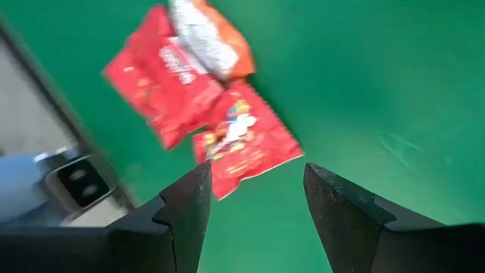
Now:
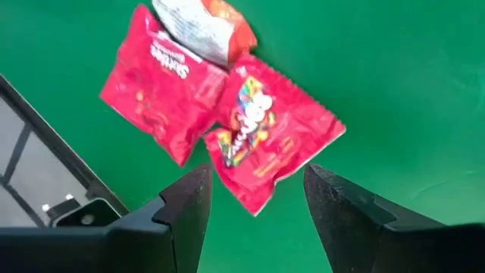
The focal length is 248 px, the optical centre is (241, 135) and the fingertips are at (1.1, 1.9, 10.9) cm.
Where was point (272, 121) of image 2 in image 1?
[250, 137]
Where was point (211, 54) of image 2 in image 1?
[215, 69]
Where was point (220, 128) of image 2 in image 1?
[207, 131]
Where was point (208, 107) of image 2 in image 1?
[201, 111]
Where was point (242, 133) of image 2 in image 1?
[225, 139]
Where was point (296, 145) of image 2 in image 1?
[264, 157]
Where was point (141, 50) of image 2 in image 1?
[151, 47]
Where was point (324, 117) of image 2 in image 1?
[290, 143]
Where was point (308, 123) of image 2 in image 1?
[277, 144]
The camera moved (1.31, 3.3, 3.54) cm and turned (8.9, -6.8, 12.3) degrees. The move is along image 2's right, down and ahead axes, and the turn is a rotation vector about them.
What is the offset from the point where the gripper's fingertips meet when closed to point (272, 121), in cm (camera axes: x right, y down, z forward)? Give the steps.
Same point in image 1: (250, 137)
Lens distortion: small
Corrected for the turn = (250, 137) rotated by (-8.9, 6.8, -12.3) degrees = (284, 171)
Shift in y = 171 - 121 = 50 px
Pixels from centre = 171 - 135 = 36 px
Depth = (focal length · move down - pixels from centre · move ahead) / shift = (248 · 3.3 - 36 · 3.54) / 50 = (818.4 - 127.44) / 50 = 690.96 / 50 = 13.8 cm
Right of the camera = (x - centre x) · depth / focal length = (272 - 241) · 13.8 / 248 = 1.7 cm
Down from the camera = (y - centre y) · depth / focal length = (121 - 135) · 13.8 / 248 = -0.8 cm
From the fingertips = (right, down, depth) - fingertips = (1.7, -0.8, 13.8) - (1.1, 1.9, 10.9) = (0.6, -2.7, 2.9) cm
Between the fingers? no
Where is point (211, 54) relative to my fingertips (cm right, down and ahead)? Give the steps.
Same point in image 1: (215, 69)
Lens distortion: small
Corrected for the turn = (215, 69) rotated by (-8.9, 6.8, -12.3) degrees = (236, 113)
Shift in y = 113 - 54 = 59 px
Pixels from centre = 113 - 135 = -22 px
Depth = (focal length · move down - pixels from centre · move ahead) / shift = (248 · 3.3 - (-22) · 3.54) / 59 = (818.4 - (-77.88)) / 59 = 896.28 / 59 = 15.2 cm
Right of the camera = (x - centre x) · depth / focal length = (211 - 241) · 15.2 / 248 = -1.8 cm
Down from the camera = (y - centre y) · depth / focal length = (54 - 135) · 15.2 / 248 = -5.0 cm
From the fingertips = (right, down, depth) - fingertips = (-1.8, -5.0, 15.2) - (1.1, 1.9, 10.9) = (-2.9, -6.9, 4.3) cm
Between the fingers? no
